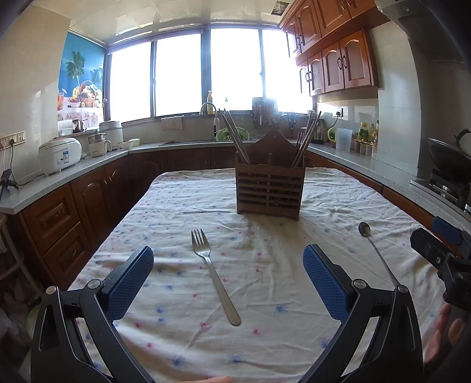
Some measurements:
[request] how wide the slatted wooden utensil holder is?
[reply] 14.7 cm
[request] What distance is the fork at pixel (202, 247) from the camera at?
[reply] 30.2 cm
